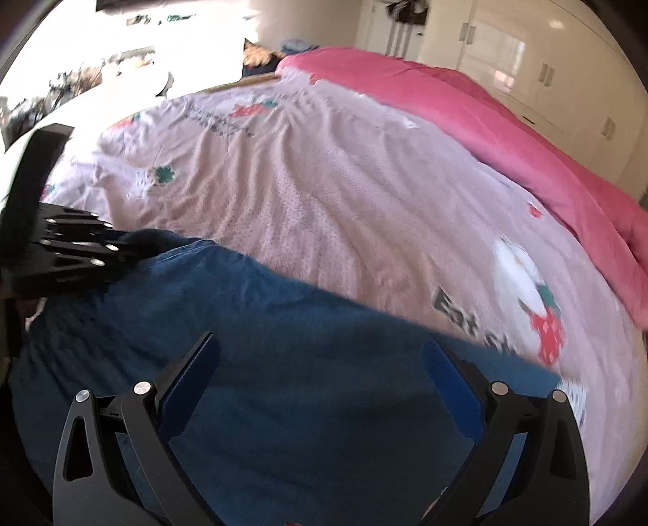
the spot at (312,374) camera distance: 13.9 cm
deeper of the spot at (181,313) and the spot at (290,155): The spot at (290,155)
the spot at (171,357) depth (from camera): 12.6 cm
